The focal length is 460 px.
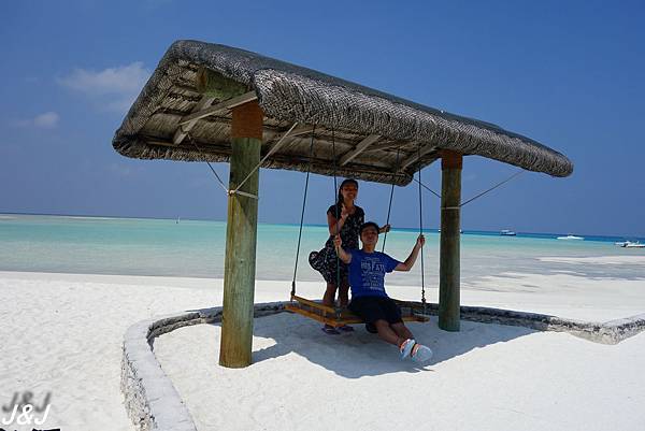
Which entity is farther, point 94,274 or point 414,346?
point 94,274

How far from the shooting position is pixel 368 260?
168 inches

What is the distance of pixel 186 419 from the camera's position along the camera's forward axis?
7.02 ft

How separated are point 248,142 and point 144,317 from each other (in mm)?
3899

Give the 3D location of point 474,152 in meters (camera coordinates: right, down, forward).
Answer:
(1.42, -0.59, 4.27)

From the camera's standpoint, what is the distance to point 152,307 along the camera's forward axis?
7016 mm

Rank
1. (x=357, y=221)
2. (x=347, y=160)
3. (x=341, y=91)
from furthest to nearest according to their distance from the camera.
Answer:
(x=347, y=160) > (x=357, y=221) > (x=341, y=91)

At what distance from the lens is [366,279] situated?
4.22 metres

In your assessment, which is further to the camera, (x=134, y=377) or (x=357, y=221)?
(x=357, y=221)

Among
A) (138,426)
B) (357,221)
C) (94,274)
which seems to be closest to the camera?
(138,426)

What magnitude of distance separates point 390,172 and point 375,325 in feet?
10.4

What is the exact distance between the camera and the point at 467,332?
5016 mm

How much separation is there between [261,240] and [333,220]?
31.1 metres

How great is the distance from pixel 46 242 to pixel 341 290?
79.4 ft

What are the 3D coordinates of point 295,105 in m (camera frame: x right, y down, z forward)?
(-0.16, -0.66, 2.74)

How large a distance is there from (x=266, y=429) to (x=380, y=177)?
4590 mm

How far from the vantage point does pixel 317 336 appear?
15.0ft

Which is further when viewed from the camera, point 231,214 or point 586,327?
point 586,327

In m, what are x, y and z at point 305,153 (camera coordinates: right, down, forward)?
(-0.21, -0.80, 5.91)

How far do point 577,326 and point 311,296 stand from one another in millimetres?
5024

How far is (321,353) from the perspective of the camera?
160 inches

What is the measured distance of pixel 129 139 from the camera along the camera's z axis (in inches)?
186

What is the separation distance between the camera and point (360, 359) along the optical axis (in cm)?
392
